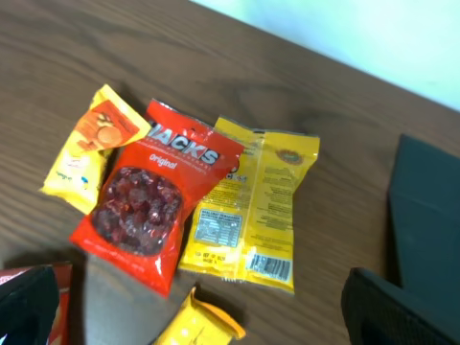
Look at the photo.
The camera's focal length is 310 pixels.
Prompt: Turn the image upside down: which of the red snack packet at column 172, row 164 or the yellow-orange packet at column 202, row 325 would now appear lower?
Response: the red snack packet

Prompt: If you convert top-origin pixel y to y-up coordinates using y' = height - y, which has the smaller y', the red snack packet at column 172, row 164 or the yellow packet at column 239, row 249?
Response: the yellow packet

